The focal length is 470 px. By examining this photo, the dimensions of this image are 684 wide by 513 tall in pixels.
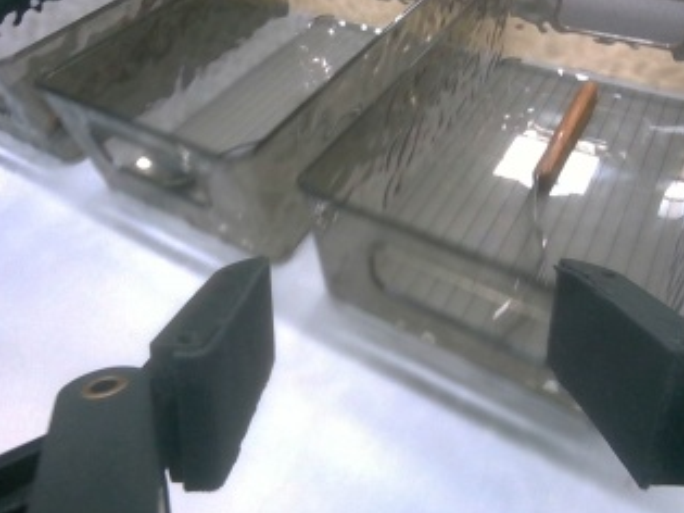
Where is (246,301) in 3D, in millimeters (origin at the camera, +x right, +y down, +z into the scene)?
(-17, 8, 85)

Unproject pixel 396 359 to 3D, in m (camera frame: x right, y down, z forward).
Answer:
(0.026, 0.048, 0.221)

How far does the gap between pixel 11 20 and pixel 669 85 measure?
511 millimetres

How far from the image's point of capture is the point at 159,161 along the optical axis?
24.3 cm

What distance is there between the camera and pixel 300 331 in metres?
0.236

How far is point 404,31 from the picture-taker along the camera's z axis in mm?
278

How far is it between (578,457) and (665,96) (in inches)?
10.57

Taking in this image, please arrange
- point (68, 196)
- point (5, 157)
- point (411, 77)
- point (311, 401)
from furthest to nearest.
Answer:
point (5, 157)
point (68, 196)
point (411, 77)
point (311, 401)

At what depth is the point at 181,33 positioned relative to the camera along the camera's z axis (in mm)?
328

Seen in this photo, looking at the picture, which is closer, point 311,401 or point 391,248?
point 391,248

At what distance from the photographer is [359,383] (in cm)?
21.6

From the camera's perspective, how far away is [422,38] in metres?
0.297

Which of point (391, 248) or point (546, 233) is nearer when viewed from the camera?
point (391, 248)

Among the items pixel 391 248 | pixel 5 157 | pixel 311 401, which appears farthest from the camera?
pixel 5 157

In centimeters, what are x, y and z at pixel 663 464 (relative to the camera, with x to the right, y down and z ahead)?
(4.9, 3.2, 6.9)

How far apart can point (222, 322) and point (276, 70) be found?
354mm

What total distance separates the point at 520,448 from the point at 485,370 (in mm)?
35

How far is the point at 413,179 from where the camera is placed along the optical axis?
0.284 metres

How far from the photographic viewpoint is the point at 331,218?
0.192 m

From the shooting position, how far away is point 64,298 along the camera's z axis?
26.6 centimetres

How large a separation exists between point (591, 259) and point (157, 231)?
0.248m

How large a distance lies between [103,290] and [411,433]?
0.602 ft

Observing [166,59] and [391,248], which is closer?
[391,248]
